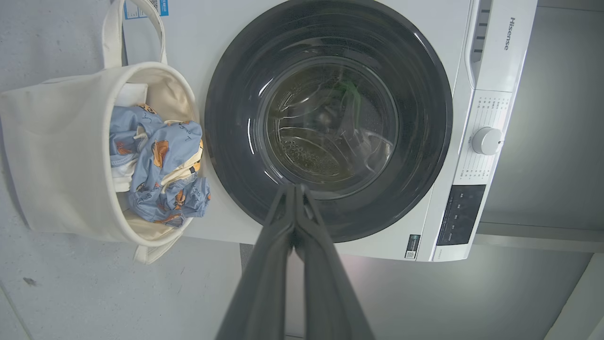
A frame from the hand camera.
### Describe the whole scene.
A white front-loading machine with a dark round door appears turned sideways in the picture, next to a cream fabric basket holding light-blue and orange clothing. A dark two-fingered gripper reaches in from the bottom edge. The floor and surroundings are grey.

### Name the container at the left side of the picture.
A cream fabric basket

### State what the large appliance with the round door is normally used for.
Washing clothes

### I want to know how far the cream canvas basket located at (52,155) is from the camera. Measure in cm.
29.6

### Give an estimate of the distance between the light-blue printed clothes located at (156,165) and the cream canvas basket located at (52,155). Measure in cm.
12.8

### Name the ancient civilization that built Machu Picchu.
Machu Picchu was built by the Inca civilization.

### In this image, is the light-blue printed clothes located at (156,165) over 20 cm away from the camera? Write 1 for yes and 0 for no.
1

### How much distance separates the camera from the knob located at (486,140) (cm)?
46.7

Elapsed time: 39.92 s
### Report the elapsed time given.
39.92 s

